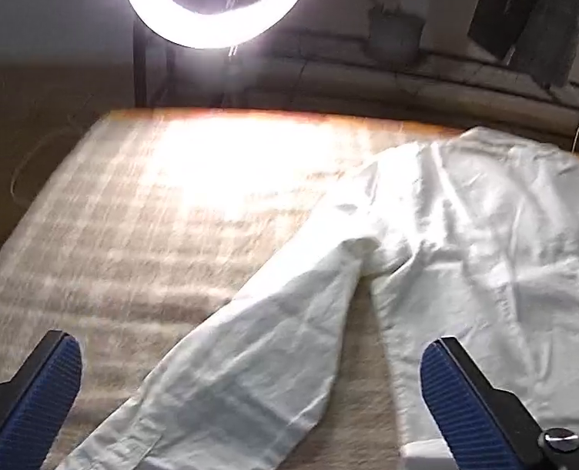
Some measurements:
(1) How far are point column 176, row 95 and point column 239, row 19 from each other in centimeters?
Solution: ~84.0 cm.
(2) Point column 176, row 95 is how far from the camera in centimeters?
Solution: ~127.5 cm.
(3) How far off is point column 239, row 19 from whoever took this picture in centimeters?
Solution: ~49.3 cm.
